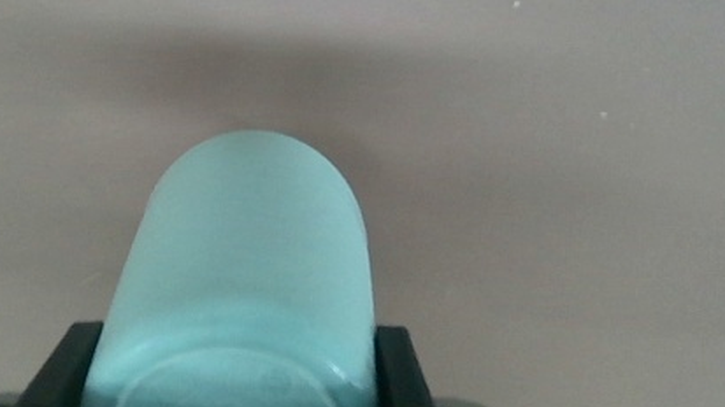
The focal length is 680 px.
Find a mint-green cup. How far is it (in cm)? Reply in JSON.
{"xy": [232, 406], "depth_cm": 11.8}
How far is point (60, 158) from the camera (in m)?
0.300
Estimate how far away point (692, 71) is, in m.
0.293
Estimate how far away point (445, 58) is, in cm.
29.1
